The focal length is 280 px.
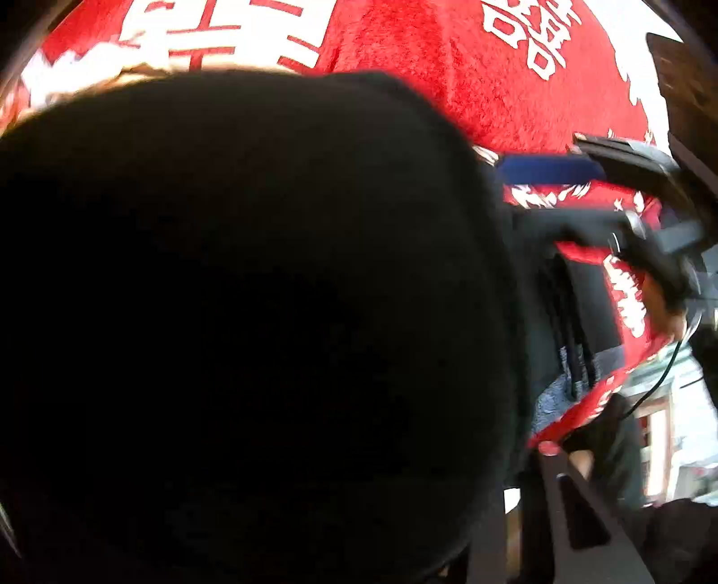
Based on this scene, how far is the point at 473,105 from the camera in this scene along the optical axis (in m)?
0.375

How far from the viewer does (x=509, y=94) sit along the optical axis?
1.136 ft

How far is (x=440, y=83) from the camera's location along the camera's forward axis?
0.342 m

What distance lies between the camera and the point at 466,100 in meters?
0.368

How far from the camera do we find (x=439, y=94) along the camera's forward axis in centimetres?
36.3

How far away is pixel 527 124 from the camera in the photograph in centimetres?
40.1
